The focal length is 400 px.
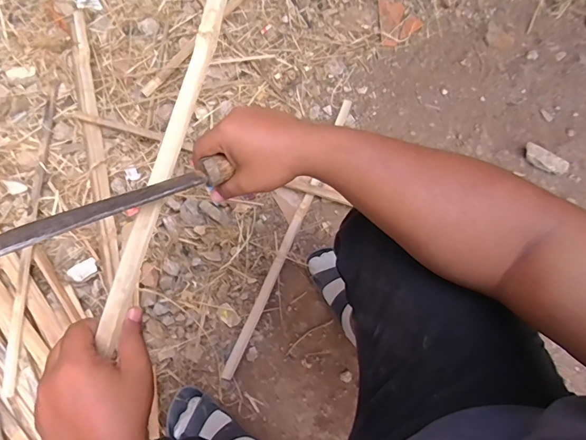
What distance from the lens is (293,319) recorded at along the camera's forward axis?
2.733 ft

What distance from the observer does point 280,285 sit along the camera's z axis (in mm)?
852

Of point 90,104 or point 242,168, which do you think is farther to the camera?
point 90,104

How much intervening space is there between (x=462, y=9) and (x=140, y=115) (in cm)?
91.1

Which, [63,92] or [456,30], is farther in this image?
[456,30]

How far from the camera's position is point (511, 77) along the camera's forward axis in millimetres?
1013

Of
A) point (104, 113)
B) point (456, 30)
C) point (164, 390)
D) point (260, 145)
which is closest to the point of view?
point (260, 145)

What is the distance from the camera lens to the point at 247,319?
82.4 centimetres

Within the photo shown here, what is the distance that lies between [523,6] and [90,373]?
1392mm

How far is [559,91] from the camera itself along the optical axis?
99.7cm

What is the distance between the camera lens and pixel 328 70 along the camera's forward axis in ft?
3.316

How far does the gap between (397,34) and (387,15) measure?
2.82 inches

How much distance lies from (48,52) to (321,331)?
968mm

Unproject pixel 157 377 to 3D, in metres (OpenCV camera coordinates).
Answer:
(-0.267, 0.308, 0.780)

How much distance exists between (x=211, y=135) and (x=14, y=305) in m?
0.648

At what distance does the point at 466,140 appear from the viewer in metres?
0.955

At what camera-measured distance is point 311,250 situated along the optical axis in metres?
0.873

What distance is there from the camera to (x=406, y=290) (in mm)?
415

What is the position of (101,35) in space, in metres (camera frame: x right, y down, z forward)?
(-0.486, -0.468, 1.010)

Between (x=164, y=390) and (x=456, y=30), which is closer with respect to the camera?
(x=164, y=390)

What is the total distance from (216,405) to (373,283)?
477mm

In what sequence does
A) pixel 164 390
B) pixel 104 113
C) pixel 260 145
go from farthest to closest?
pixel 104 113, pixel 164 390, pixel 260 145

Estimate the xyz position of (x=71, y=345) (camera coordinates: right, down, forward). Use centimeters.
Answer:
(-19.0, 10.7, 34.1)
